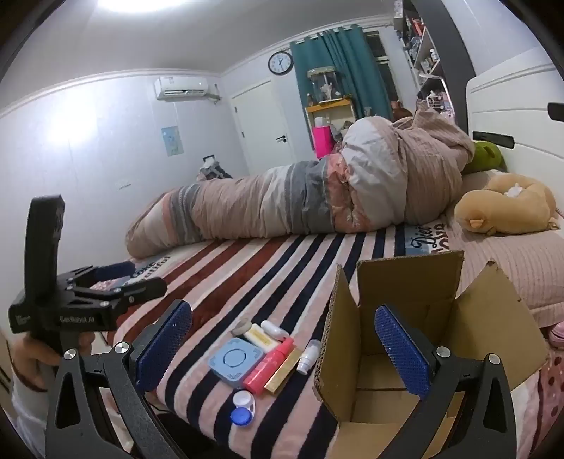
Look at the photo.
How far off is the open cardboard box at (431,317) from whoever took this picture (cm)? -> 22.2 cm
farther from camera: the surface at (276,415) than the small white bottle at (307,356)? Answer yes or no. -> no
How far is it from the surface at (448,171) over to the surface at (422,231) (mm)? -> 210 mm
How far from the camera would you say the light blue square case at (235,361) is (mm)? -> 317 mm
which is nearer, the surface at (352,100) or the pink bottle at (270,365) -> the pink bottle at (270,365)
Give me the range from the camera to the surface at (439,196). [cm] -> 51.2 cm
